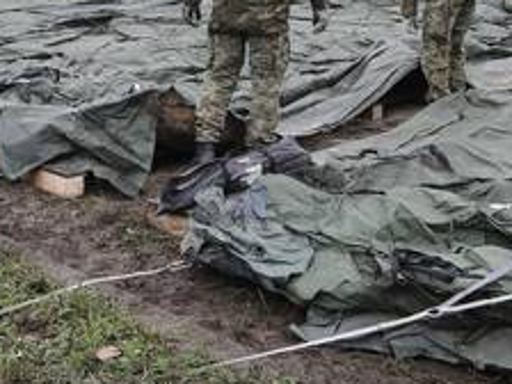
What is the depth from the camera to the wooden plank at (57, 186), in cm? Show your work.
Edges: (30, 180), (85, 189)
Physical size across the view ≈ 31.1 cm
Apparent size = √((85 - 30)² + (189 - 180)²) = 56 px
Focal length ≈ 1110 px
Distance from the camera = focal length · physical size / apparent size = 1110 · 31.1 / 56 = 616.4 cm
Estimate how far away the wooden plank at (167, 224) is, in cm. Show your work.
Edges: (147, 220), (187, 227)
Physical size across the view ≈ 19.6 cm
Apparent size = √((187 - 147)² + (227 - 220)²) = 41 px
Distance from the camera = focal length · physical size / apparent size = 1110 · 19.6 / 41 = 530.6 cm
